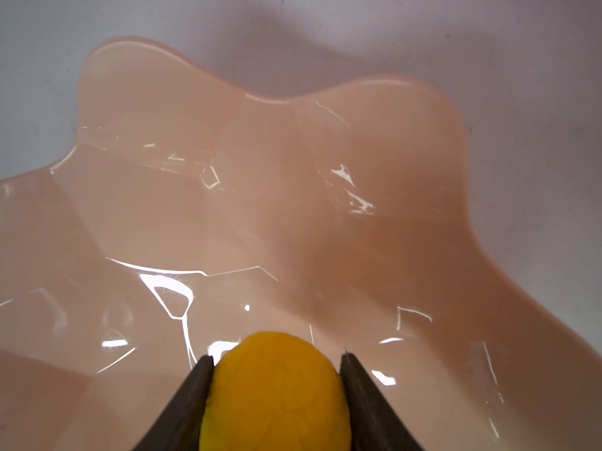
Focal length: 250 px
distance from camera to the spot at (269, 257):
5.2 in
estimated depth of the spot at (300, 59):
5.2 in
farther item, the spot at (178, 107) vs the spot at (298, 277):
the spot at (298, 277)
